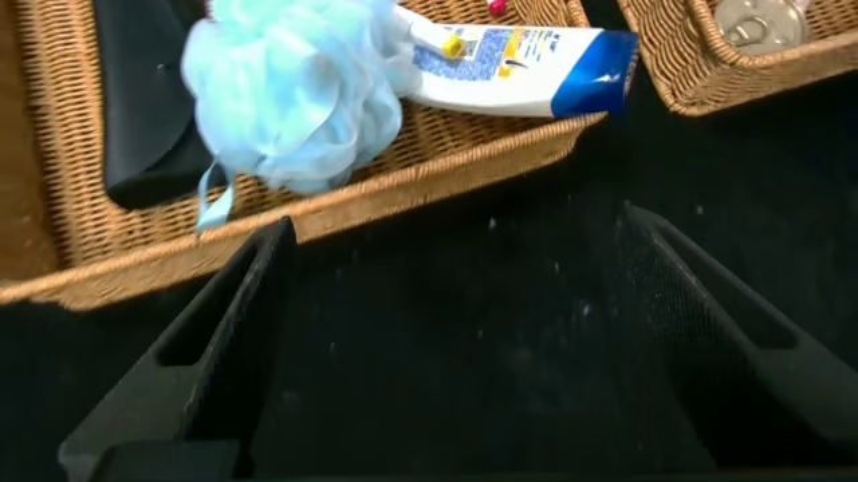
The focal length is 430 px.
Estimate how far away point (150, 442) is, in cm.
6.1
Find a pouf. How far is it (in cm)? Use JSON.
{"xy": [288, 94], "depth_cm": 22.5}
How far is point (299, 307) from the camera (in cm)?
30.6
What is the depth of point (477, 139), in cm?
32.8
